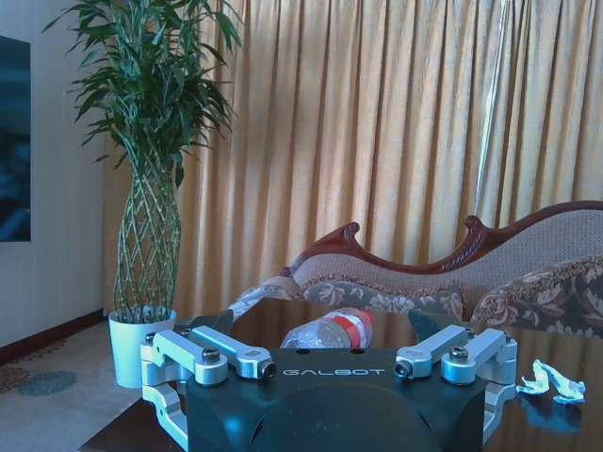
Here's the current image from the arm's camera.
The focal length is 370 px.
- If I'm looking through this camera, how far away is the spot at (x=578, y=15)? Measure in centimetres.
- 205.7 centimetres.
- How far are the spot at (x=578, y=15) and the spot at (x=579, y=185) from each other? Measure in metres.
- 0.945 metres.
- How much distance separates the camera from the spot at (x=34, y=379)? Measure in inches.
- 72.2 inches.
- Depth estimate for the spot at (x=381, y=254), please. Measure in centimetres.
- 228.5 centimetres.
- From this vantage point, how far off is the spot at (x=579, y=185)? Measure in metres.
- 2.119 metres.
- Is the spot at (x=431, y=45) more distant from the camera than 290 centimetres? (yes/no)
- No.
